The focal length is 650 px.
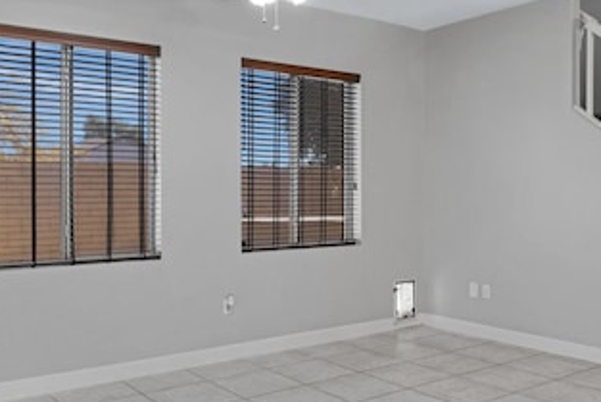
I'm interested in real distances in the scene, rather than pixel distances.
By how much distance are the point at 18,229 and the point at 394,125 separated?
127 inches

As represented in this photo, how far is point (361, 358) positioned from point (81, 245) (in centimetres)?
215

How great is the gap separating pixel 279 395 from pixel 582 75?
10.9 ft

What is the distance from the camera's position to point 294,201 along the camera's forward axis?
5173mm

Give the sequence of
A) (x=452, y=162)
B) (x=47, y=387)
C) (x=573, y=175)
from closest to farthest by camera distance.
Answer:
(x=47, y=387), (x=573, y=175), (x=452, y=162)

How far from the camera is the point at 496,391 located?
4.01 meters

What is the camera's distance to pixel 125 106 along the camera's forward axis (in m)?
4.30

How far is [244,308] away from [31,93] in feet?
6.86

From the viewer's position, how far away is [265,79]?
196 inches

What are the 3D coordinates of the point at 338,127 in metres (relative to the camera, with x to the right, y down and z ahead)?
(0.32, -0.62, 5.42)

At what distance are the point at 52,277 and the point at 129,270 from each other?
0.49 metres

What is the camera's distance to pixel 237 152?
4.75m

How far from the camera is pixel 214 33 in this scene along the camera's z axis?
4617 mm

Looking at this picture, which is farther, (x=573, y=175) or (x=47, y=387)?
(x=573, y=175)

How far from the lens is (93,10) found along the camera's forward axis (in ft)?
13.4

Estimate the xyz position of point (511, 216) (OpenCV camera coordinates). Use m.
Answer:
(1.70, 0.12, 5.20)

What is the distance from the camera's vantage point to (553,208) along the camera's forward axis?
4906 millimetres

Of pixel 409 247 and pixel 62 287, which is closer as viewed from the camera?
pixel 62 287

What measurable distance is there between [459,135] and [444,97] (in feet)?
1.30

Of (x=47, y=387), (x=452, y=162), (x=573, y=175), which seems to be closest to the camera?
(x=47, y=387)

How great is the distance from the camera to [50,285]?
3.96m

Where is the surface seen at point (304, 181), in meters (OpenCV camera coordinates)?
(0.03, -0.16, 5.24)

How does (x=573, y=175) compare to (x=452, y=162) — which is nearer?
(x=573, y=175)
